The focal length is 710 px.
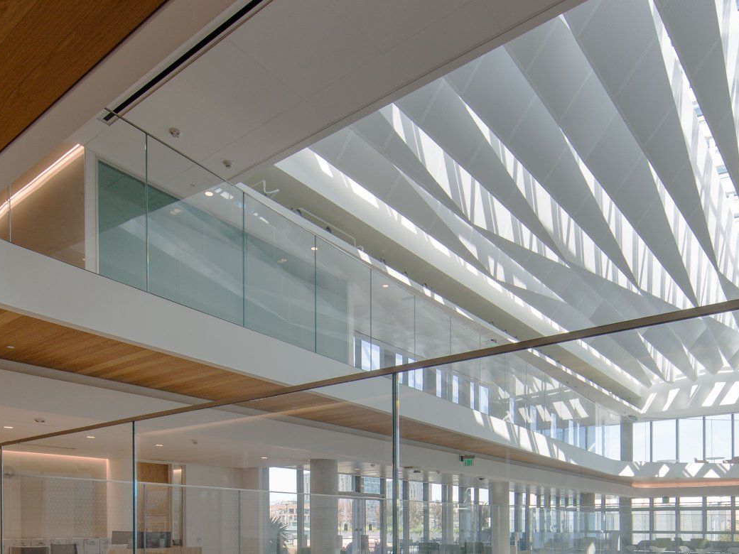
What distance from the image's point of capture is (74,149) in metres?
6.67

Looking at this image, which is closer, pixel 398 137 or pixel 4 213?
pixel 4 213

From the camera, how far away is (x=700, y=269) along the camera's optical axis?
11.7 m

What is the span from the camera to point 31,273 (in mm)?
6119

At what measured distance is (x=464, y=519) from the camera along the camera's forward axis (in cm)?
271

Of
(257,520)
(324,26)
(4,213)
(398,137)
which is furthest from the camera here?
(398,137)

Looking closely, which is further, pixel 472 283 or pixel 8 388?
pixel 472 283

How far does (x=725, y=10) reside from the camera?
5621 mm

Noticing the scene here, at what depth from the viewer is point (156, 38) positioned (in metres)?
2.60

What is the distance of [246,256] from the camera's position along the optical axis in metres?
8.11

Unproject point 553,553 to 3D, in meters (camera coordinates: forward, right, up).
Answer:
(2.38, 0.62, -0.93)

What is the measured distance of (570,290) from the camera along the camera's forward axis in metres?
12.5

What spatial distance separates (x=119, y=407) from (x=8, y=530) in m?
3.65

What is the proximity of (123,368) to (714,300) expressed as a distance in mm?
10621

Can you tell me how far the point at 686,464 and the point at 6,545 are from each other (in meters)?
5.65

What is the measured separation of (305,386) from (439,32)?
8.10 feet

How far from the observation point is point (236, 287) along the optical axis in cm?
810

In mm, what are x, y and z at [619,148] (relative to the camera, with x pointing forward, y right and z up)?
(7600, 2691, 1385)

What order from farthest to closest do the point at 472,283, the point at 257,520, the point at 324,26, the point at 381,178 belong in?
1. the point at 472,283
2. the point at 381,178
3. the point at 324,26
4. the point at 257,520

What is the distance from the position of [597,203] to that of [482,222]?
5.54ft

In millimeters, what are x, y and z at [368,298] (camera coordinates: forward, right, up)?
(10189, -14, -311)

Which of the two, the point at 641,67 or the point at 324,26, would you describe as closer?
the point at 324,26

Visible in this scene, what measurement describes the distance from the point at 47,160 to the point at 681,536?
18.9 feet
